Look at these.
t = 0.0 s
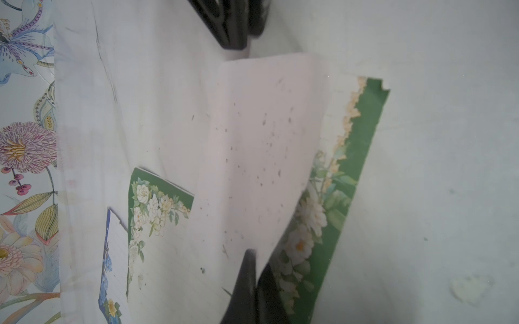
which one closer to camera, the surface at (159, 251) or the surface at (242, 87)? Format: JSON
{"answer": "surface at (242, 87)"}

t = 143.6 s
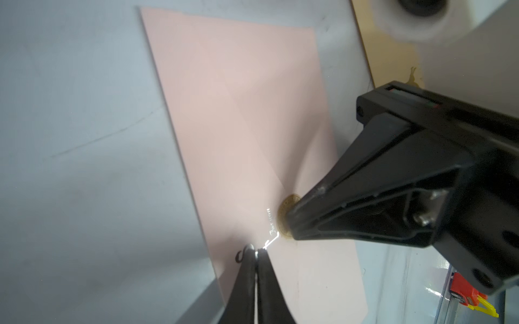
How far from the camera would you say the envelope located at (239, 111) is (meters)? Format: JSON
{"answer_m": 0.095}

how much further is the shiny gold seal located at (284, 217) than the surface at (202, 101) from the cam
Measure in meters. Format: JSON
{"answer_m": 0.027}

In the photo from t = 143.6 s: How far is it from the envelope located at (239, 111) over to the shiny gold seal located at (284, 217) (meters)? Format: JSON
{"answer_m": 0.065}

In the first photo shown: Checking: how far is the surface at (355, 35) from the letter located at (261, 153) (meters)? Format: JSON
{"answer_m": 0.061}

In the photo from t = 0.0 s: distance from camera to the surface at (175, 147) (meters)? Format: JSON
{"answer_m": 0.138}

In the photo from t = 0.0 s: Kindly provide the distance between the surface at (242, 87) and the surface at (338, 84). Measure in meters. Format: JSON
{"answer_m": 0.048}

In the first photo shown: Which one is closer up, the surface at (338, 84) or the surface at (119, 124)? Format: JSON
{"answer": "surface at (338, 84)"}

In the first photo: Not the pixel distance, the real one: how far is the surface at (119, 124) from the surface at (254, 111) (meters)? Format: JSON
{"answer_m": 0.170}

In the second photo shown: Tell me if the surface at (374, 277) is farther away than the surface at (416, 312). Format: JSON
{"answer": false}

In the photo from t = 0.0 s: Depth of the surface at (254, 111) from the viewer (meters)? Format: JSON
{"answer_m": 0.095}

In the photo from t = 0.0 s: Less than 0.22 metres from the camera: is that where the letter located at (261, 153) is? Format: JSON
{"answer": true}

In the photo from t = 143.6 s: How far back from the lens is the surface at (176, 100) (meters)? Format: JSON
{"answer_m": 0.079}

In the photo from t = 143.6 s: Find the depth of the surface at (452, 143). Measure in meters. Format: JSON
{"answer_m": 0.075}

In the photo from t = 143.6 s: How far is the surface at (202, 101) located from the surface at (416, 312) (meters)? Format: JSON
{"answer_m": 0.317}

